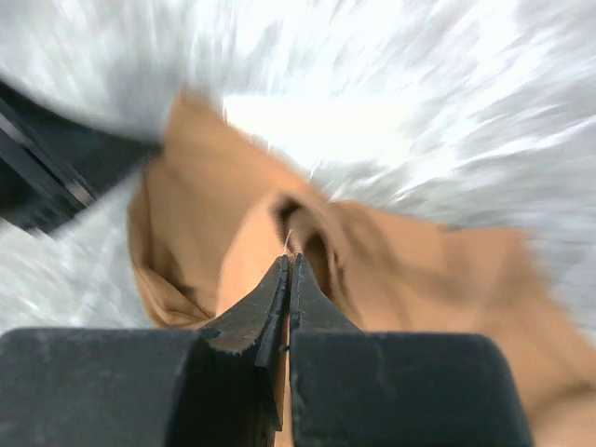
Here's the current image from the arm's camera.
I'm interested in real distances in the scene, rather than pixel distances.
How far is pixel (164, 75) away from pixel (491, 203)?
It comes to 10.1 inches.
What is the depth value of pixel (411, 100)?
9.2 inches from the camera.
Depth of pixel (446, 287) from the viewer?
Roughly 9.2 inches from the viewpoint.
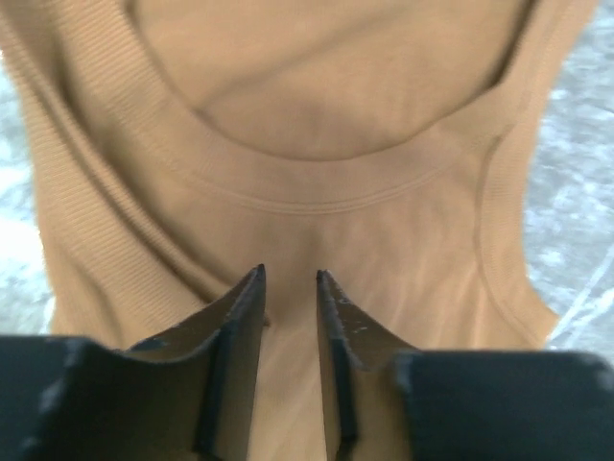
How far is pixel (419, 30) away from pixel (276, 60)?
It comes to 2.7 inches.
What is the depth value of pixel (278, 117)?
6.2 inches from the camera.
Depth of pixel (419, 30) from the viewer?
Roughly 6.5 inches from the viewpoint.
